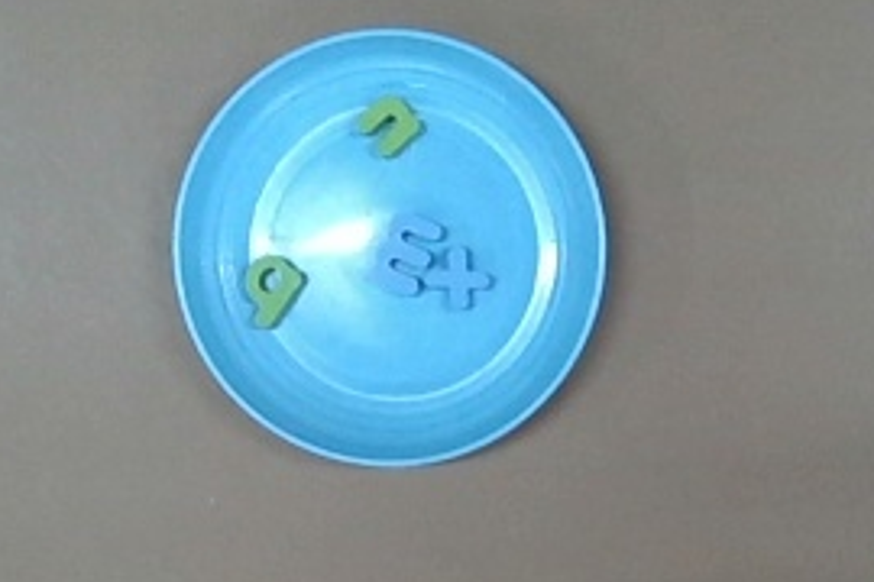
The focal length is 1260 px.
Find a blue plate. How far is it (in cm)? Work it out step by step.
Location: (500, 363)
Endpoints: (390, 30), (390, 467)
Span in pixels = 467 - 30 = 437 px
Physical span: about 19.9 cm
Distance = focal length * physical span / span in pixels = 1260 * 19.9 / 437 = 57.4 cm
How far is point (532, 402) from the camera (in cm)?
58.5
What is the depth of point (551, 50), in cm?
58.6
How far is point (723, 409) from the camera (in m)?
0.604
